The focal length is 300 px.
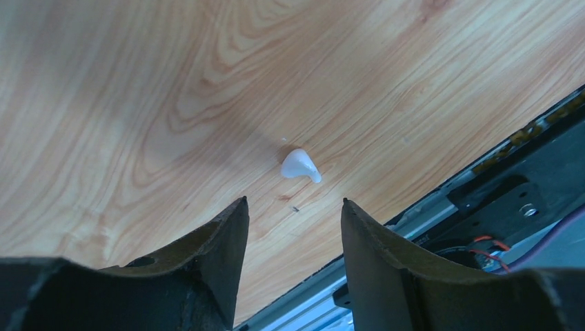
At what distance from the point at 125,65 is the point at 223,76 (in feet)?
0.13

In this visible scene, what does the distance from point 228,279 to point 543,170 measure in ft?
0.82

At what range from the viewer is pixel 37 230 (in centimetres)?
17.1

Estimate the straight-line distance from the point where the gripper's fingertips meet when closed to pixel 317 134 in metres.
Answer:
0.04

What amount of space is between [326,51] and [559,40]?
0.12 m

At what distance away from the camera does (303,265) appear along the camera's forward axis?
9.99 inches

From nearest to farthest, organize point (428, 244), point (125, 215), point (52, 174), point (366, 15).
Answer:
point (366, 15), point (52, 174), point (125, 215), point (428, 244)

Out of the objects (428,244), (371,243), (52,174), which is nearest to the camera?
(371,243)

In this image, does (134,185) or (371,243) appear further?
(134,185)

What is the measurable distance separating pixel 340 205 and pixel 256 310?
0.529 ft

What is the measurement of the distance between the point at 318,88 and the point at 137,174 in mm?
105

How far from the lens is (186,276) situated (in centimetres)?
6.2

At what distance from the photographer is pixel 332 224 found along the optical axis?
0.729ft

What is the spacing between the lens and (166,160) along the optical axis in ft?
0.51

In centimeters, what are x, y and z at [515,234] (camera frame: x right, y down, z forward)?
(20.1, 6.2, 27.3)

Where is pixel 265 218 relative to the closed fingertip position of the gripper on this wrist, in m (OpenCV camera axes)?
(-0.021, 0.017, 0.053)

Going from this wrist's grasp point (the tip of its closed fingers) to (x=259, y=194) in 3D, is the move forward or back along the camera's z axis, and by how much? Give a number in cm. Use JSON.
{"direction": "forward", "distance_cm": 3.7}

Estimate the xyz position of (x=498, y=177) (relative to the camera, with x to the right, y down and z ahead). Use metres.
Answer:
(0.151, 0.007, 0.223)

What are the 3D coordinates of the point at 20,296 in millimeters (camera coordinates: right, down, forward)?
(-30, 14, 32)

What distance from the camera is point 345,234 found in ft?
0.43

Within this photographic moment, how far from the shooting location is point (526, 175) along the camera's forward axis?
22.7 cm

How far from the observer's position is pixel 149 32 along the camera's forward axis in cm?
11.5

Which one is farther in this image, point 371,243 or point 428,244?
point 428,244

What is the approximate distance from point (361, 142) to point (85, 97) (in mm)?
138

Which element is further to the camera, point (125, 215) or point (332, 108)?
point (125, 215)

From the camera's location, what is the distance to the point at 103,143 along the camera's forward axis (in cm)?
14.3

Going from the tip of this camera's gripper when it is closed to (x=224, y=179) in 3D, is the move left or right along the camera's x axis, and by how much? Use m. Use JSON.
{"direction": "left", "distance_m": 0.041}
